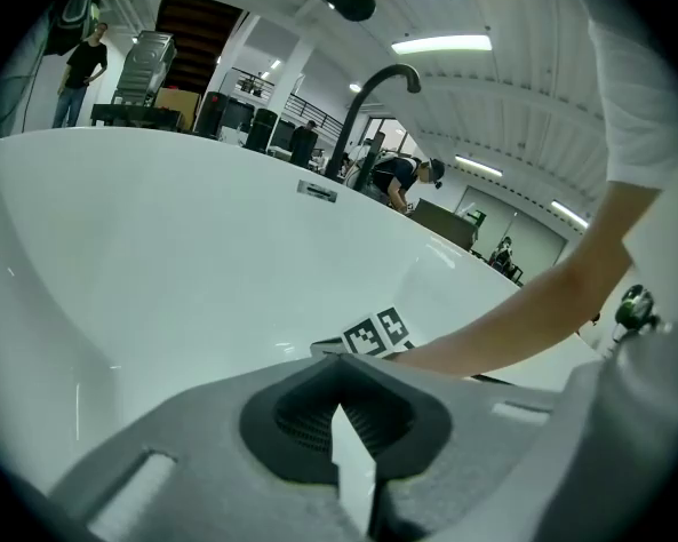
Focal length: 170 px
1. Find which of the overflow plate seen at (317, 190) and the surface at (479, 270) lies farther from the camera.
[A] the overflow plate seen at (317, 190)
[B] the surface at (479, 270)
[B]
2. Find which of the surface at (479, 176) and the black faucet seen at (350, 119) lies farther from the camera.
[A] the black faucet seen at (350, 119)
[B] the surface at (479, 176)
[B]
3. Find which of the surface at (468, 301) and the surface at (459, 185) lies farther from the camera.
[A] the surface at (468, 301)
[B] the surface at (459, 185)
[B]
